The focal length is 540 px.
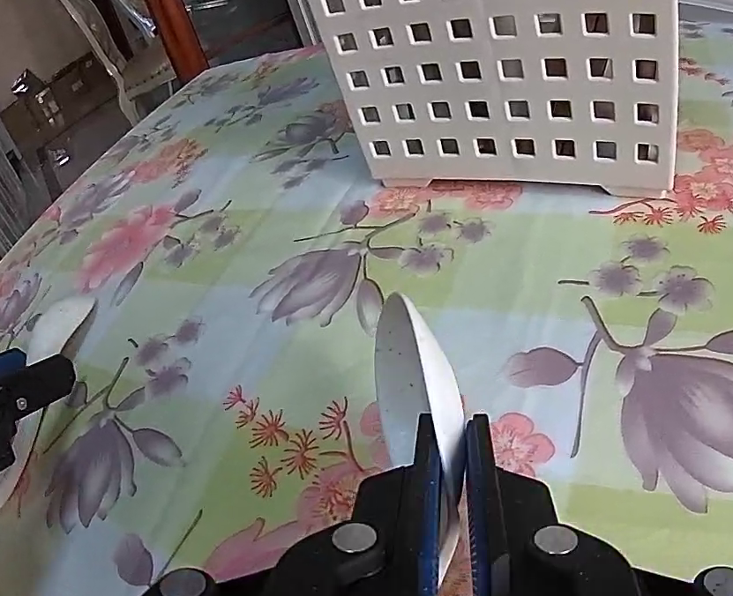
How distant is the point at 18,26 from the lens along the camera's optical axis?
4.176 m

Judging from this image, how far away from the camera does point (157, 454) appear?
0.189m

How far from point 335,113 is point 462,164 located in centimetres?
15.5

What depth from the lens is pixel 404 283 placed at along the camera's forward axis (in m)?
0.211

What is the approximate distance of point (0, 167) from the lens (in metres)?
2.487

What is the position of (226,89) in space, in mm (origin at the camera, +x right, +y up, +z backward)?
(-141, 200, -492)

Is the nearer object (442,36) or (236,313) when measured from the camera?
(442,36)

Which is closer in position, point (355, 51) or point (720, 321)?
point (720, 321)

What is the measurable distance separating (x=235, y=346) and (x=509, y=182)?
0.140 meters

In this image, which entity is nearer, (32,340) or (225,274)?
(225,274)

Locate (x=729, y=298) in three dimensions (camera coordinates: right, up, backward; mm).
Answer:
(123, 0, -156)

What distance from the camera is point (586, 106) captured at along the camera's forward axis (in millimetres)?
185

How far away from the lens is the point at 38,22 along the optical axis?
4.314m

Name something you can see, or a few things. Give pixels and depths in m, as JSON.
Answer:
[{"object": "basket", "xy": [489, 27], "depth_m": 0.179}, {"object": "spoon", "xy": [407, 376], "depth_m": 0.135}]

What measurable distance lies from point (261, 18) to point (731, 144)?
1.465 meters

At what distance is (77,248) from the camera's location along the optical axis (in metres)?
0.347

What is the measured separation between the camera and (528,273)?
19.4cm

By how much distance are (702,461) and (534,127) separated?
0.461 feet
